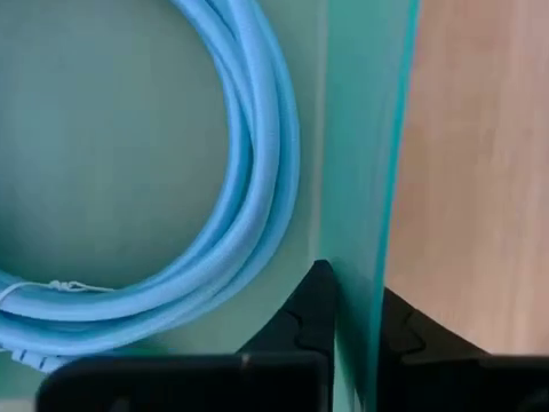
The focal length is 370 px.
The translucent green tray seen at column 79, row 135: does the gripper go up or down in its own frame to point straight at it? Go up.
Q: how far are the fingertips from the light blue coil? 8.7cm away.
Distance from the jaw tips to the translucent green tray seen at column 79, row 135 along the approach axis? Still 1.7cm.
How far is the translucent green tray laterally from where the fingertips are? Roughly 7.7cm left for the translucent green tray.
